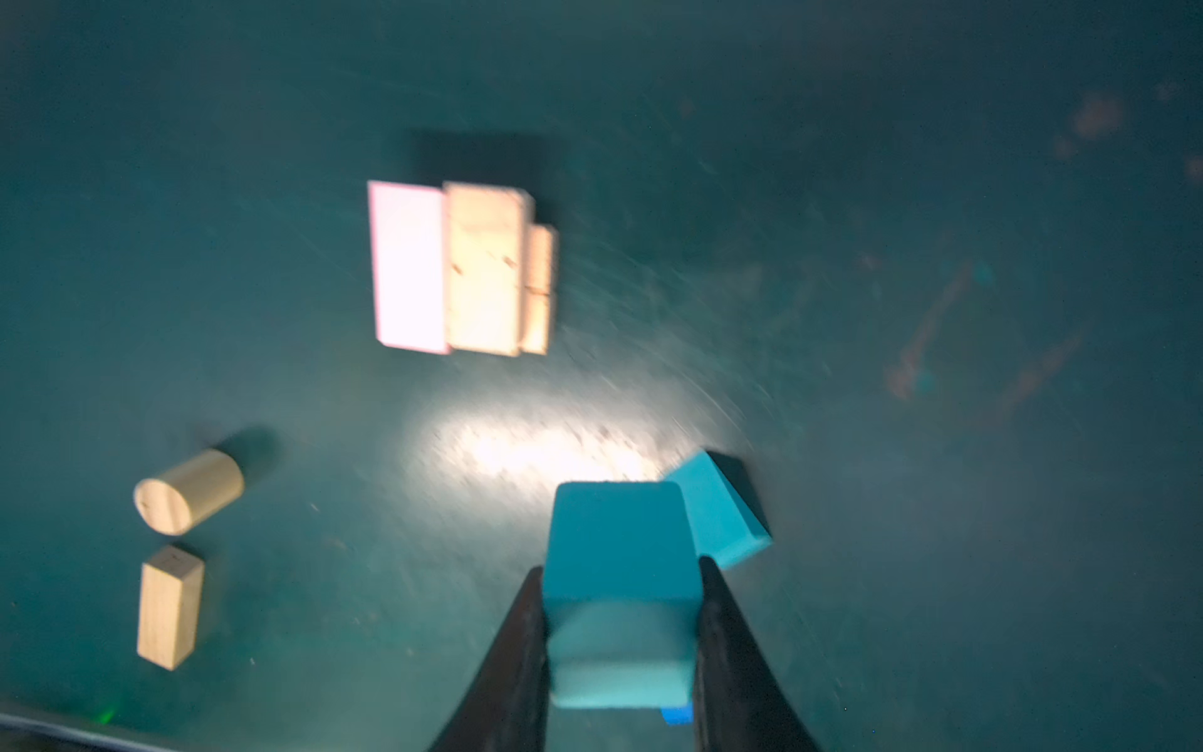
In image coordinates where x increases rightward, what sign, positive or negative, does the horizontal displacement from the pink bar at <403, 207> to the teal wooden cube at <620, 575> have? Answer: positive
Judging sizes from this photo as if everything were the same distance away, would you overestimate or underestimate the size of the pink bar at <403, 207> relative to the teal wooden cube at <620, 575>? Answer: underestimate
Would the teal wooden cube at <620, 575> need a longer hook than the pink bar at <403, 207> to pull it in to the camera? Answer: no
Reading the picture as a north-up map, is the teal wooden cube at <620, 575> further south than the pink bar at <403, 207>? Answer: yes
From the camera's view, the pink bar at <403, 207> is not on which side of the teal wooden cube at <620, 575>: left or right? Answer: right
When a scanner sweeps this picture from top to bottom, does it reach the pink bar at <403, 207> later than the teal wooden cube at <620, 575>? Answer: no
